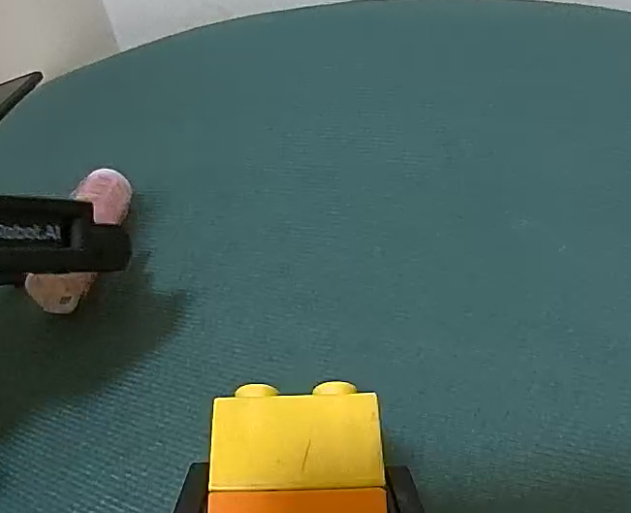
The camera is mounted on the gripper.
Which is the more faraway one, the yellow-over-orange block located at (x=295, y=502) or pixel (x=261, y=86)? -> Pixel (x=261, y=86), it's more distant.
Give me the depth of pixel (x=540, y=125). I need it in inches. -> Its depth is about 9.3 in.
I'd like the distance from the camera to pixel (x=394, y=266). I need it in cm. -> The camera is 20.5 cm from pixel (x=394, y=266).
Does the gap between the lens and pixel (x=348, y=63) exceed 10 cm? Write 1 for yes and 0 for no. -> 1
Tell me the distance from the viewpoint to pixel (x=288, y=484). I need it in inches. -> About 4.0 in.
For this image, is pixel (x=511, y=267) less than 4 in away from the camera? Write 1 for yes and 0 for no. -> 0
